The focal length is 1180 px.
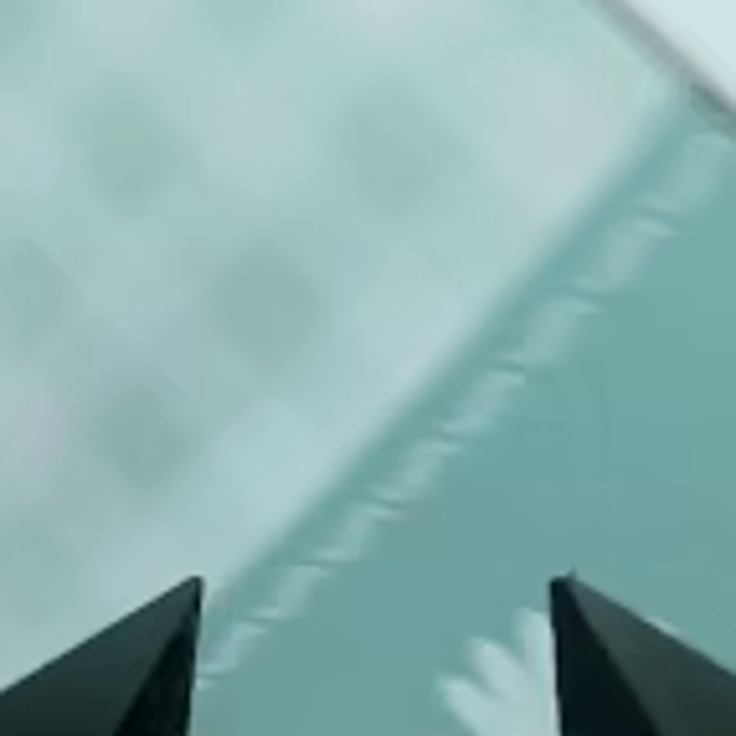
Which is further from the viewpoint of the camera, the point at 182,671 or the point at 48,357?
the point at 48,357

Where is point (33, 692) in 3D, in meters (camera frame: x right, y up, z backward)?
(-0.041, -0.040, -0.146)

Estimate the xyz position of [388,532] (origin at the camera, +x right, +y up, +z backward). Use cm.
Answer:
(0.7, -5.6, -40.3)

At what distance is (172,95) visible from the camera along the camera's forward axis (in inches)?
17.50

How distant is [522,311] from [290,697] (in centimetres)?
15.9

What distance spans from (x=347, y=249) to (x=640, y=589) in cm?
15.1

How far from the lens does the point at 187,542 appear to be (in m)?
0.437

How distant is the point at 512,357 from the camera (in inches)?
15.26

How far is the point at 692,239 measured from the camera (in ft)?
1.211

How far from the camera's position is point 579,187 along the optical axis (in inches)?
15.15

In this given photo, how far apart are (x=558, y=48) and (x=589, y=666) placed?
0.879 ft

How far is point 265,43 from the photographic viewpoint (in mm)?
431

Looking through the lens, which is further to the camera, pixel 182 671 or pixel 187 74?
pixel 187 74

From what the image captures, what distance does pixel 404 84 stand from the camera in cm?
41.3

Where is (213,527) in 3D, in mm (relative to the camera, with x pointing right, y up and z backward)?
(-57, -59, -433)

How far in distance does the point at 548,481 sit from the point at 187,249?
160 mm

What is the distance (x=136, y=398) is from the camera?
1.467 ft

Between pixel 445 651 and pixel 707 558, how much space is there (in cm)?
9.3

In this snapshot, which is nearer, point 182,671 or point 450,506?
point 182,671

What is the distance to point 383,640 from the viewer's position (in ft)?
1.321

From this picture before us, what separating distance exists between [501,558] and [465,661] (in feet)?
0.121
